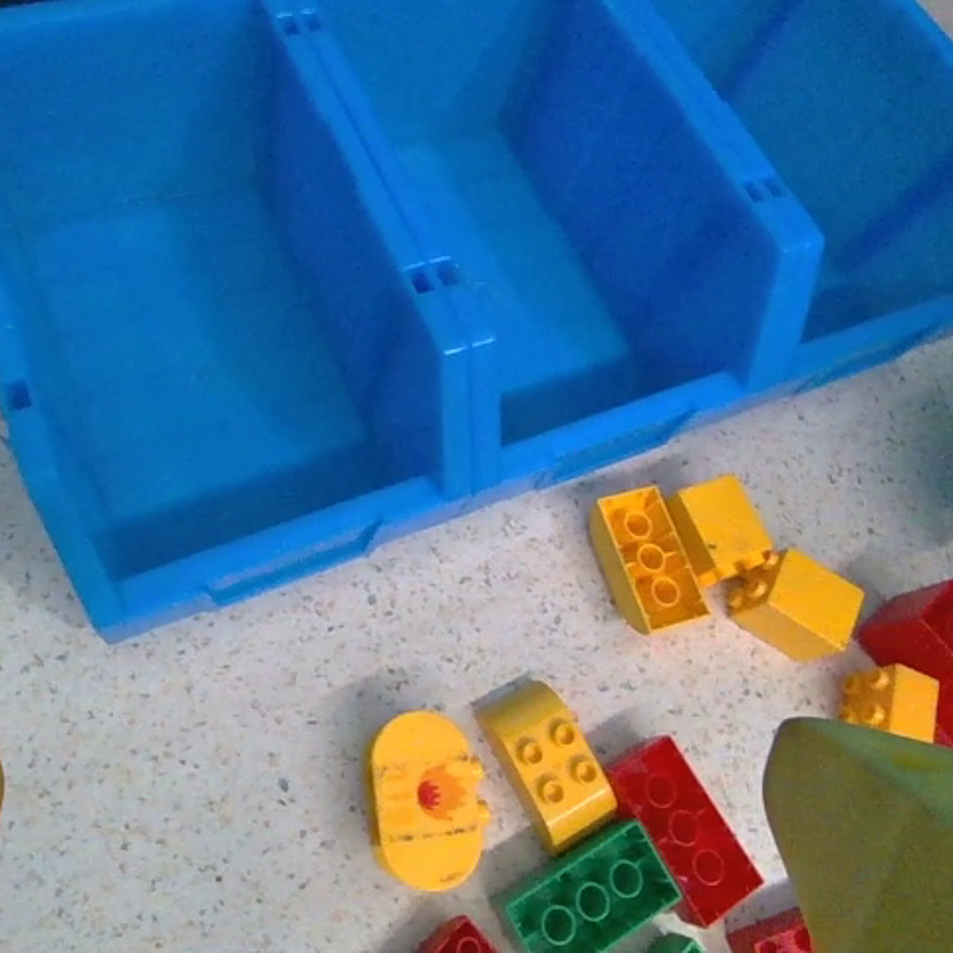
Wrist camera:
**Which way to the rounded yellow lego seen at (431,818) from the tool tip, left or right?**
Right!

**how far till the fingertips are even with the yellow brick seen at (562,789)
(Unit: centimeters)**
Still 14.7 cm.

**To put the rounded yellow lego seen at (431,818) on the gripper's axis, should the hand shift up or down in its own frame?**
The gripper should go down.

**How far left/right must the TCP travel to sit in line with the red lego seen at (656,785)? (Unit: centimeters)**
Approximately 11.4 cm to the right.

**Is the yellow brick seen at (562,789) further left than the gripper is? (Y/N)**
N

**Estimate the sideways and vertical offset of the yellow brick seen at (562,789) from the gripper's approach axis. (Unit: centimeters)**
You'd move 7.3 cm to the right and 17.5 cm down.

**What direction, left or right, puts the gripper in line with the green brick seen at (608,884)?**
right

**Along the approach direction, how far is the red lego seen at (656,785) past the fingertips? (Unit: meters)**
Roughly 0.156 m.

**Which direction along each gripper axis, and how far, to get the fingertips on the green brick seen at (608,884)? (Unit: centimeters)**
Measured from the fingertips in the tool frame, the green brick seen at (608,884) lies 8.8 cm to the right, 19.8 cm down and 12.3 cm forward.

